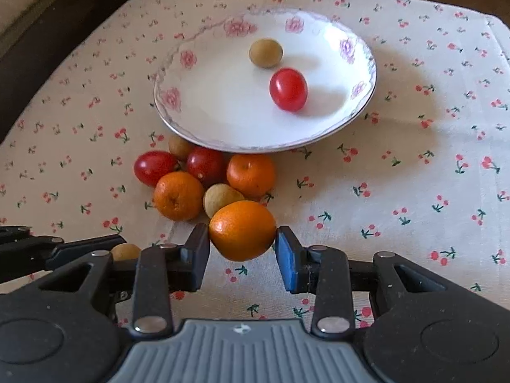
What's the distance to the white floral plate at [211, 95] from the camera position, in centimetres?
27.3 centimetres

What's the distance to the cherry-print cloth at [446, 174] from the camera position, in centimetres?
19.7 centimetres

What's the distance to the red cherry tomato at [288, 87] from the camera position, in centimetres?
23.0 centimetres

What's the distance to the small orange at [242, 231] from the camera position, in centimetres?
13.5 centimetres

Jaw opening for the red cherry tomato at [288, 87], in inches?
1.2 inches

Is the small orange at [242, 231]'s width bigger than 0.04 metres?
No

